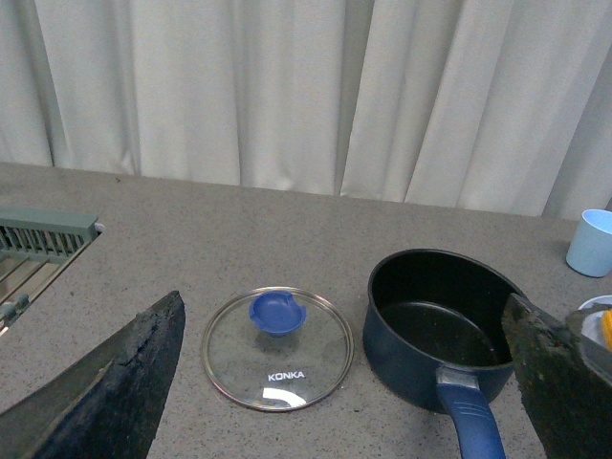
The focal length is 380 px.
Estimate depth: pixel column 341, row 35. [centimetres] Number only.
58.3
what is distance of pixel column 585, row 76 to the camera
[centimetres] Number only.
58.4
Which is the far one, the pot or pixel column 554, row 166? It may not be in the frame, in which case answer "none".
pixel column 554, row 166
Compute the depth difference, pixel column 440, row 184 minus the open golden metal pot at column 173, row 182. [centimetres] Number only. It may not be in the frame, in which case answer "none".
none
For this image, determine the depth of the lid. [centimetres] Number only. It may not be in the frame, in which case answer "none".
42.0
